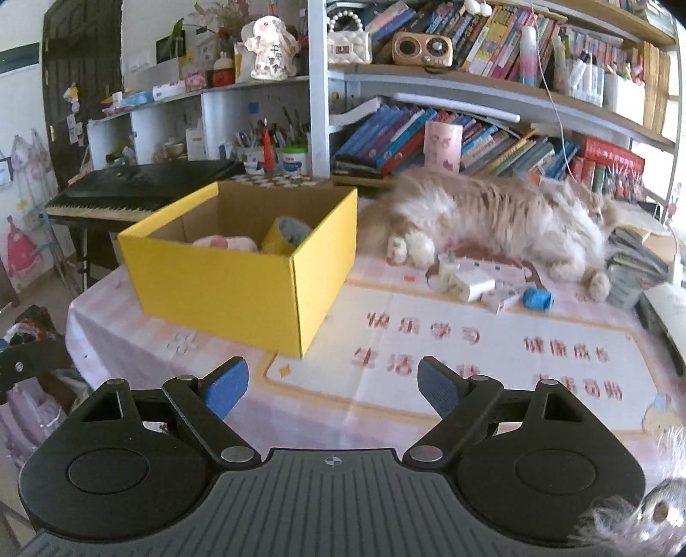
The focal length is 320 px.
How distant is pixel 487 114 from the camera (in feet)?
2.011

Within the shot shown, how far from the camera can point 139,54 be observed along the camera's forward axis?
1.007 m

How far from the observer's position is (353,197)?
415 mm

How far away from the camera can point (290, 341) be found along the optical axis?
0.312 metres

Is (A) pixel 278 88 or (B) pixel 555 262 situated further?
(A) pixel 278 88

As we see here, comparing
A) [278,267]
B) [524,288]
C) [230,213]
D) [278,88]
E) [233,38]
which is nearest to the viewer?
[278,267]

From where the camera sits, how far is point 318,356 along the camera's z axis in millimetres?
326

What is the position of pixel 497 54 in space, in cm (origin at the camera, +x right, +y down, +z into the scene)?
(39.0, -53.8, 52.6)

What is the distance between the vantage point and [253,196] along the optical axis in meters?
0.475

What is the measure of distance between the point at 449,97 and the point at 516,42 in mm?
249

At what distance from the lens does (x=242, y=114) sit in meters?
1.001

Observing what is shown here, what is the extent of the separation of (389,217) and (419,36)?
44.3 cm

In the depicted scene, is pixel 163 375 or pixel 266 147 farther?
pixel 266 147

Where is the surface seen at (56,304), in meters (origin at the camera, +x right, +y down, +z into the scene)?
(-1.823, 0.129, 1.548)

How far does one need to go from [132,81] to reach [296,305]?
158.2 centimetres

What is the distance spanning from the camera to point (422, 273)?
18.17 inches

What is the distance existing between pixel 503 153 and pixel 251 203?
1.964 ft

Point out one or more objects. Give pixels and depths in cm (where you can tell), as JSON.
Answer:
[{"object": "fluffy cat", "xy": [493, 214], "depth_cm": 49.9}, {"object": "pink plush toy", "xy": [227, 244]}, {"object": "blue roll", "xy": [537, 299], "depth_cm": 37.5}, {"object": "yellow tape roll", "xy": [285, 236]}, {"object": "yellow cardboard box", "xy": [240, 287], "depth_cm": 29.1}]
